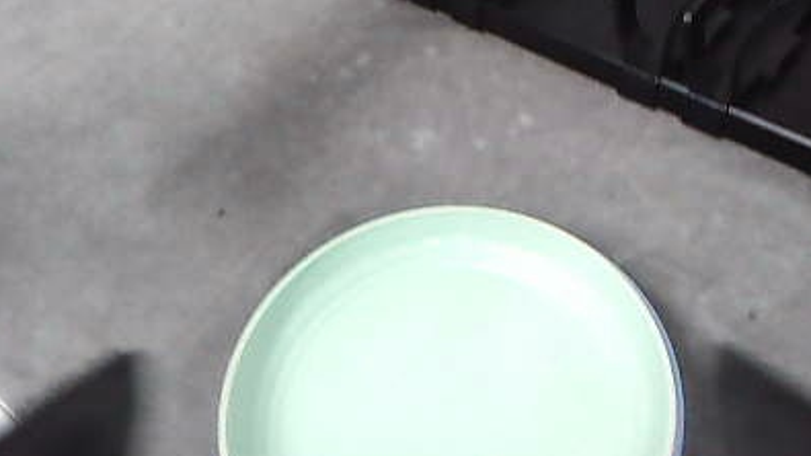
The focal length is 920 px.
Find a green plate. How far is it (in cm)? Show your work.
Position in the image: (450, 403)
Opposite edges: (220, 424), (680, 424)
Apparent span = 680 - 220 = 460 px
Physical span ≈ 20.8 cm
Depth = focal length × physical span / apparent span = 920 × 20.8 / 460 = 41.6 cm
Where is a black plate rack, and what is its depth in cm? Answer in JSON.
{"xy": [701, 23], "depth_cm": 47.7}
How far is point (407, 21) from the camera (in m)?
0.62
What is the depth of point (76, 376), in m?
0.51
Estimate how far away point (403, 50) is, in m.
0.60
